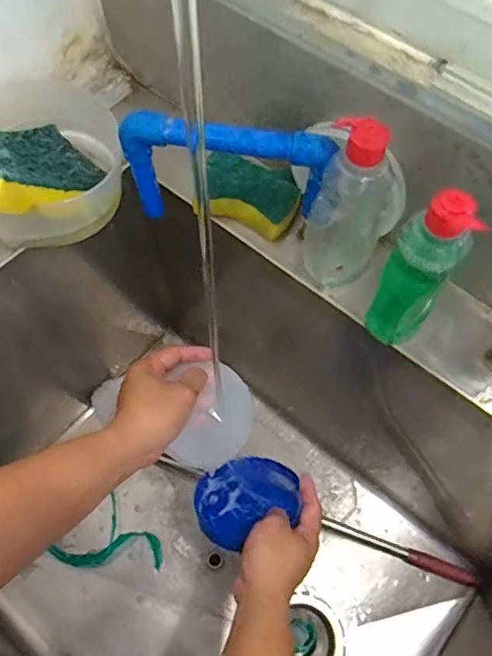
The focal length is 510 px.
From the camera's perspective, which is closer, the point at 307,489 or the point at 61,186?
the point at 61,186

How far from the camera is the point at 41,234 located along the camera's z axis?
46.9cm

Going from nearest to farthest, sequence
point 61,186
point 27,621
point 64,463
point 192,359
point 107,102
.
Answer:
point 64,463 < point 61,186 < point 192,359 < point 107,102 < point 27,621

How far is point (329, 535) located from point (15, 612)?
0.438 m

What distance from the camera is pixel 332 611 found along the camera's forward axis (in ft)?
2.292

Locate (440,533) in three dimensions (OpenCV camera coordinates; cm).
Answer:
(29.2, 30.8, 76.3)

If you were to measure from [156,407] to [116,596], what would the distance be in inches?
15.58

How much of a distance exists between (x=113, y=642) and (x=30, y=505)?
432mm

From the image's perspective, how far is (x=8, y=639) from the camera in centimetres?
67.1

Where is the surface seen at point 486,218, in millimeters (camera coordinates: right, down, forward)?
(187, -85, 399)

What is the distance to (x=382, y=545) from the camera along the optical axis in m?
0.723

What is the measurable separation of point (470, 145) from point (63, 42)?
42.7 centimetres

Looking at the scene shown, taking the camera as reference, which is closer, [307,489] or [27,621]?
[307,489]

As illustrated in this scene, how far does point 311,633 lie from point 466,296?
51.4cm

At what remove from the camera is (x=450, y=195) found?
0.327m

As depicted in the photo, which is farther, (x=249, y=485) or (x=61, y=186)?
(x=249, y=485)

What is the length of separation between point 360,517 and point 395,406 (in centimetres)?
17.3

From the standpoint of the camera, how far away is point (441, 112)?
0.369 metres

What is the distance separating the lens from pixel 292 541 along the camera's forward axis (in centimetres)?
48.1

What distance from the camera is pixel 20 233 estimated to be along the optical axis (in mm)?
465

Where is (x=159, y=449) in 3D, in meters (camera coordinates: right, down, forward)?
(-0.074, 0.105, 0.443)

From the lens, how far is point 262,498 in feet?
1.935

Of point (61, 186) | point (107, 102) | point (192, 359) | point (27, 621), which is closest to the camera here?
point (61, 186)
